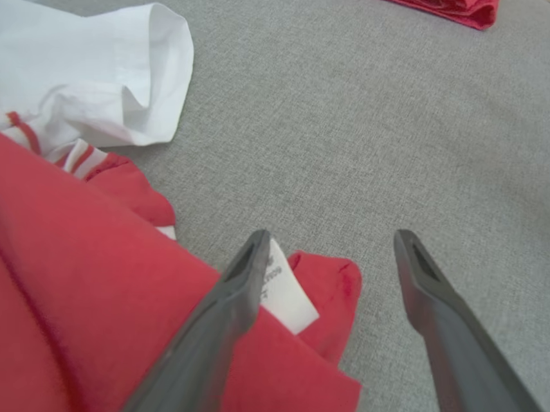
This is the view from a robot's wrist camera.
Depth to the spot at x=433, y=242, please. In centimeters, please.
14.3 centimeters.
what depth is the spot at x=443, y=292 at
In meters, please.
0.069 meters.
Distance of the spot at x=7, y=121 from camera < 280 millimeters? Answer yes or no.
Yes.
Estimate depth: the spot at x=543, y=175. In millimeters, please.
165 millimeters.
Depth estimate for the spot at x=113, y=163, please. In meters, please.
0.144 meters.
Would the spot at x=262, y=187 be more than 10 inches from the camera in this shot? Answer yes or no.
No.
